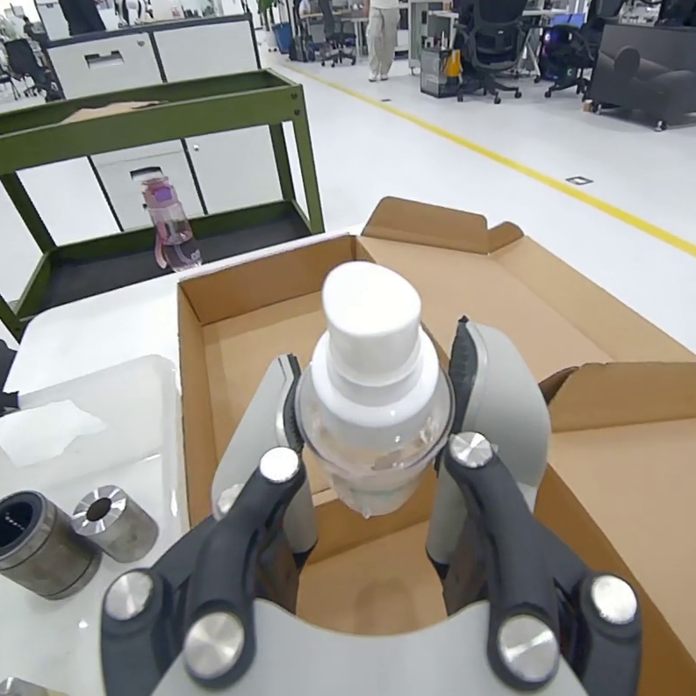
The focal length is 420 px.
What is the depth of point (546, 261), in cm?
55.7
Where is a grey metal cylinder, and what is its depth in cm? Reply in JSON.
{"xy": [28, 540], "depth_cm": 25.7}
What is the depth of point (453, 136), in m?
2.993
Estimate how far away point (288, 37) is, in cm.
535.8
